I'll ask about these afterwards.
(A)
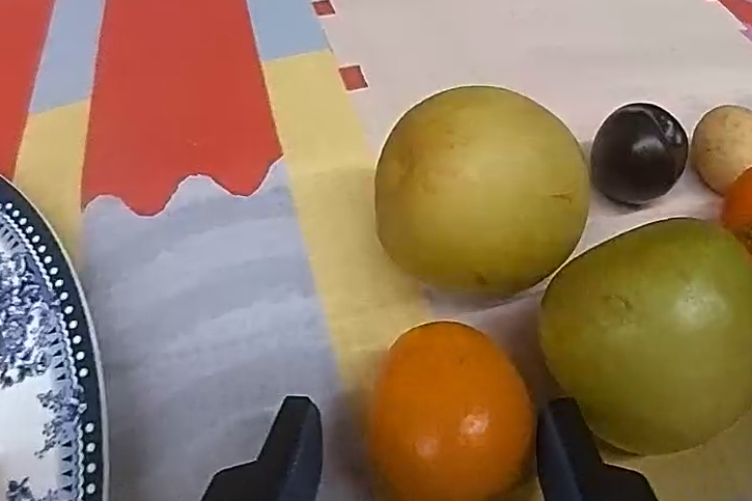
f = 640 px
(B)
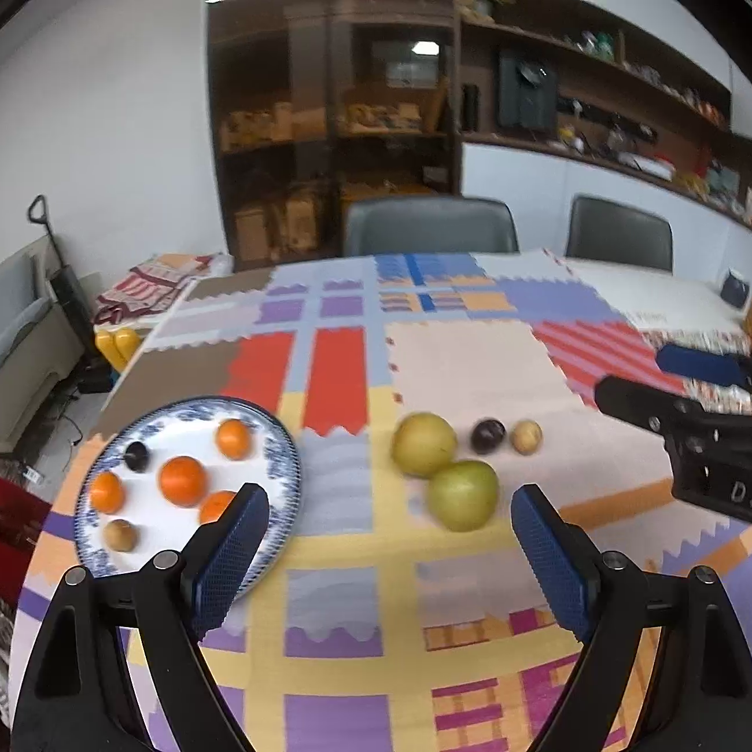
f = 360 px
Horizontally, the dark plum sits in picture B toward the left.
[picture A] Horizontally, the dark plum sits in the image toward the right.
